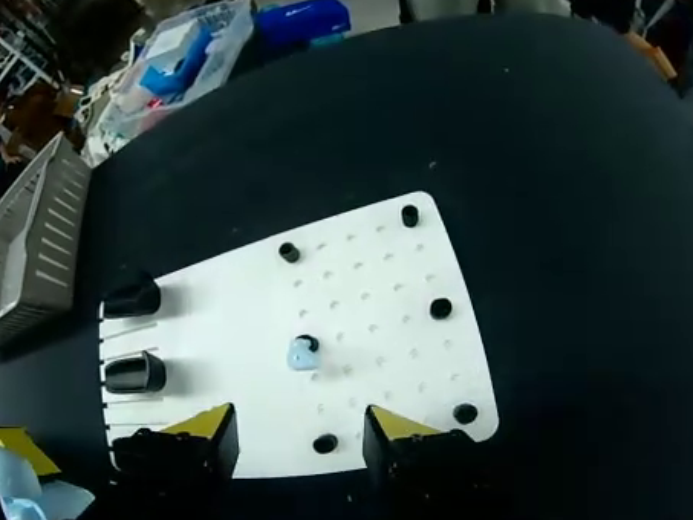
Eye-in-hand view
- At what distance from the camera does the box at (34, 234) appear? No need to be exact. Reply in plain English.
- Roughly 219 millimeters from the viewpoint.
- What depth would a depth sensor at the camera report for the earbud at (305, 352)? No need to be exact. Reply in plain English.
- 175 millimeters.
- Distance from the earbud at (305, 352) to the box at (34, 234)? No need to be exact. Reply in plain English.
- Close to 315 millimeters.
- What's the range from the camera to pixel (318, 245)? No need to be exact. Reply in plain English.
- Estimated at 210 millimeters.
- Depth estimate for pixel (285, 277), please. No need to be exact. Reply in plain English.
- Looks like 207 millimeters.
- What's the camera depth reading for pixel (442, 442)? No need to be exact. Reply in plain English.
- Pixel (442, 442) sits about 82 millimeters away.
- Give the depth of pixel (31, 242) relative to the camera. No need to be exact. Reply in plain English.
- About 212 millimeters from the camera.
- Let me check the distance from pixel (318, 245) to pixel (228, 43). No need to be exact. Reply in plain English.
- ~557 millimeters
